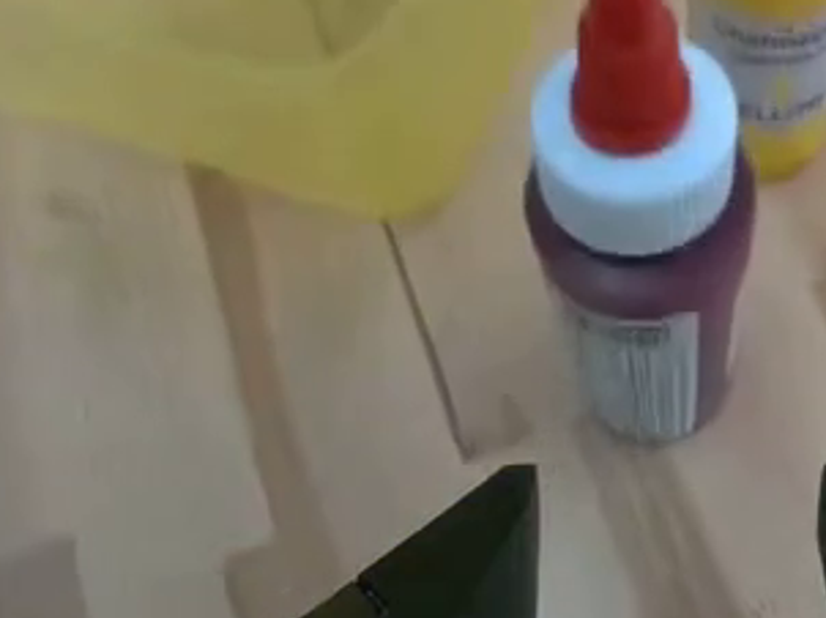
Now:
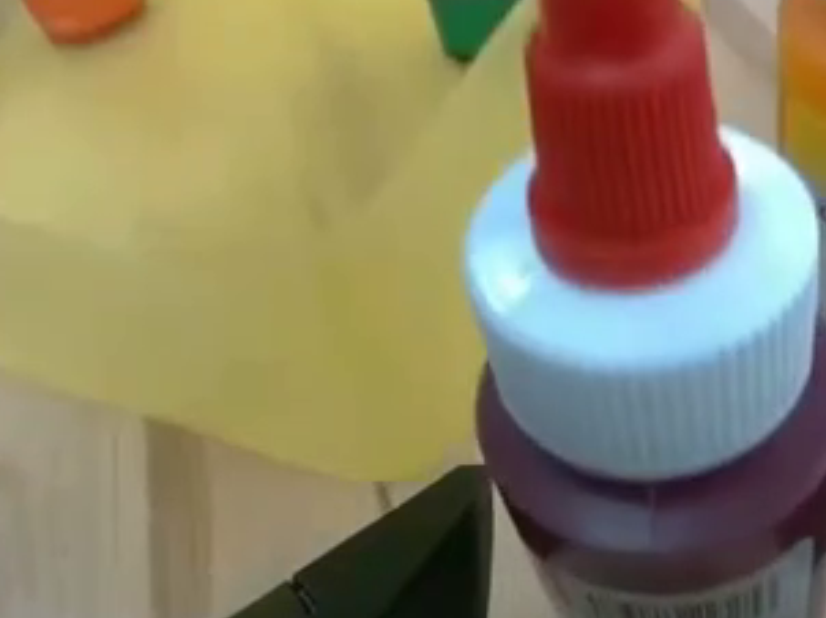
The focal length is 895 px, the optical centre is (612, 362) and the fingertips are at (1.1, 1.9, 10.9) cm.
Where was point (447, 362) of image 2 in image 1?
[447, 127]
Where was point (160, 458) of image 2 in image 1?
[203, 199]
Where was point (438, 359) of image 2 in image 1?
[441, 127]
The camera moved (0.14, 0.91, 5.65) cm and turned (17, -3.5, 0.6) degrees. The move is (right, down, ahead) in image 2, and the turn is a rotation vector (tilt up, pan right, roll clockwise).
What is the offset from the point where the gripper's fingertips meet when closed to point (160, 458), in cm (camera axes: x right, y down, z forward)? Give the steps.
Match in image 1: (203, 199)
Lens distortion: small
With the camera's turn undone = (203, 199) rotated by (-17, 3.5, -0.6) degrees = (271, 471)
Parallax in x = 271 - 160 = 111 px
Pixels from centre = 271 - 612 = -341 px
Depth = (focal length * move right - pixels from centre * move ahead) / parallax = (895 * 0.14 - (-341) * 5.65) / 111 = (125.3 - (-1926.65)) / 111 = 2051.95 / 111 = 18.5 cm
Right of the camera = (x - centre x) * depth / focal length = (160 - 612) * 18.5 / 895 = -9.3 cm
Down from the camera = (y - centre y) * depth / focal length = (458 - 362) * 18.5 / 895 = 2.0 cm
From the fingertips = (right, down, depth) - fingertips = (-9.3, 2.0, 18.5) - (1.1, 1.9, 10.9) = (-10.4, 0.1, 7.6) cm
If I closed now, would that point be between the fingertips? no
